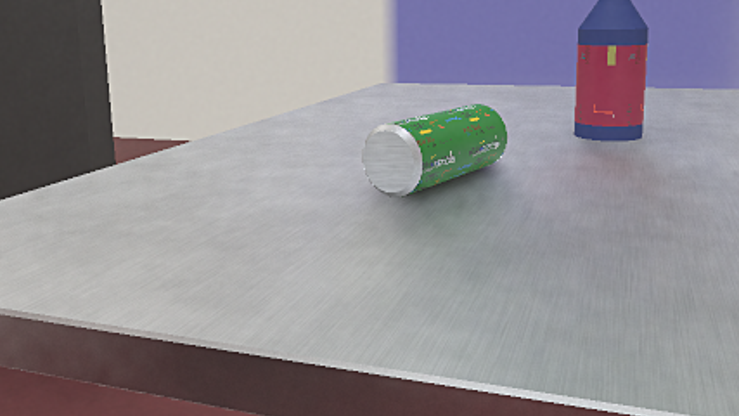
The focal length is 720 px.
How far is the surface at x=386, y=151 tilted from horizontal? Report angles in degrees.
about 90 degrees
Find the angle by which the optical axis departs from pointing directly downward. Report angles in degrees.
about 74 degrees
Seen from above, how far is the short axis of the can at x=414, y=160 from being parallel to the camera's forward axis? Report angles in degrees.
about 52 degrees
